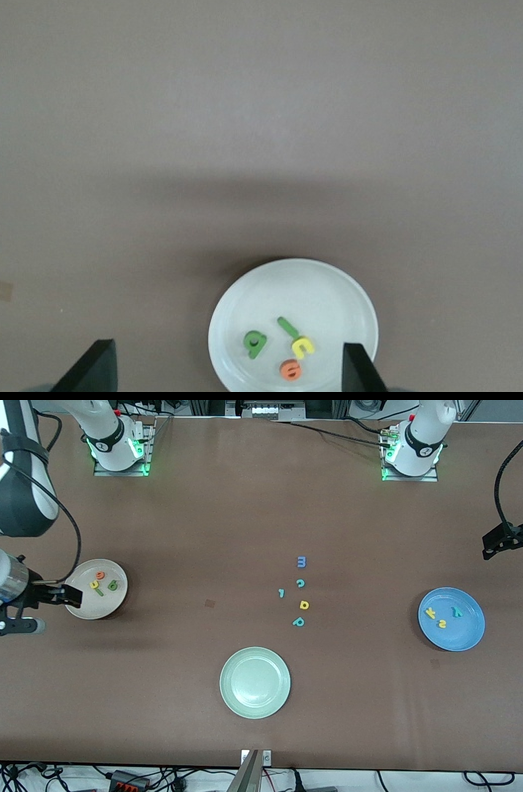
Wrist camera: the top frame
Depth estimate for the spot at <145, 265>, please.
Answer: 44.9 cm
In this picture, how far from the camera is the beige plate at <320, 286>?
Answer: 45.4 cm
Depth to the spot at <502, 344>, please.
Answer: 47.5 cm
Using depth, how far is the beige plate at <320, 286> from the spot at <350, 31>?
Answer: 29.0 cm
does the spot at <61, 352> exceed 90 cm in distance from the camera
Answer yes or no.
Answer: no
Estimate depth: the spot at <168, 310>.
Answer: 45.7 cm
